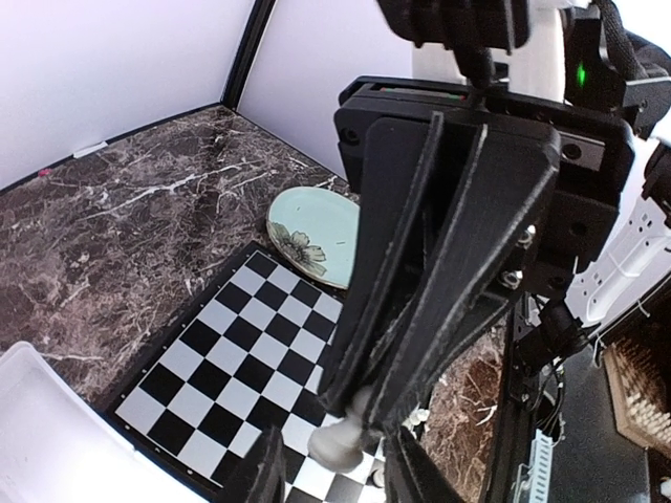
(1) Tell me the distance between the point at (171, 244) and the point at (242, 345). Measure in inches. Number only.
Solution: 6.3
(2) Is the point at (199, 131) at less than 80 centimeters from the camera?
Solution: Yes.
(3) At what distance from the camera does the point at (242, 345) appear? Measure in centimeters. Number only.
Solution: 34.4
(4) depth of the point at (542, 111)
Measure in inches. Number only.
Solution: 3.5
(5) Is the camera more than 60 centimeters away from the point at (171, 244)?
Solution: No.
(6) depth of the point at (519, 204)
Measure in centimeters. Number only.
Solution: 7.5
